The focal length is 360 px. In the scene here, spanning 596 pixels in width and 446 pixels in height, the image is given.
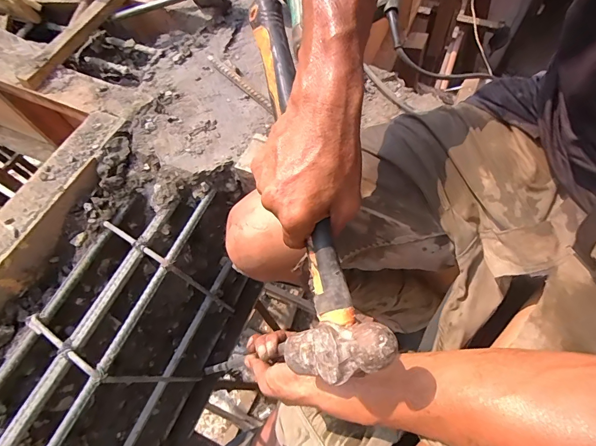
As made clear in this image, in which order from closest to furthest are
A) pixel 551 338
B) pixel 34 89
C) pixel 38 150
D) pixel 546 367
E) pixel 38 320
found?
pixel 546 367
pixel 551 338
pixel 38 320
pixel 34 89
pixel 38 150

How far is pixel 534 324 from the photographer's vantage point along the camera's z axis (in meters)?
0.312

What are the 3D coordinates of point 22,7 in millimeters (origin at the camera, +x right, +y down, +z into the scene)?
(-537, -423, 711)

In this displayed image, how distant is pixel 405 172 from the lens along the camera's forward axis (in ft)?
1.255

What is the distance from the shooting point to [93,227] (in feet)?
1.790

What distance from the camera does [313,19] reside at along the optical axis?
0.274 meters

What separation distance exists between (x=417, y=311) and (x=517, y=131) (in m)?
0.378

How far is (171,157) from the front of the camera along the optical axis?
55.8 centimetres

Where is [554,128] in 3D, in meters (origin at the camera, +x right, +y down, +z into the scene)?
(0.233, -0.086, 0.317)

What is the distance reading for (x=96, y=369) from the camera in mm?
461

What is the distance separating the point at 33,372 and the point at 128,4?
26.16 inches

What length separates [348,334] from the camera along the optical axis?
0.273 meters

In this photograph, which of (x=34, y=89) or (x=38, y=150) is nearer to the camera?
(x=34, y=89)

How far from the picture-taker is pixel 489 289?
37.6 cm

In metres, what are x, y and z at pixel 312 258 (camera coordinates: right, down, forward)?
(0.012, 0.030, 0.303)

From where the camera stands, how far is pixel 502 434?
0.825 ft

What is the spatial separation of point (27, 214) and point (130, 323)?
0.215 metres

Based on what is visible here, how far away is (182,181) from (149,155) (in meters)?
0.069

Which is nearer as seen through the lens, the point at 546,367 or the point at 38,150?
the point at 546,367

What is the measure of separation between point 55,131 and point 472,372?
2.898ft

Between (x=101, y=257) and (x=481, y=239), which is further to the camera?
(x=101, y=257)

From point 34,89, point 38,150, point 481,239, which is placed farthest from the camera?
point 38,150

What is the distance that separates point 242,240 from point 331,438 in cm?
27.0
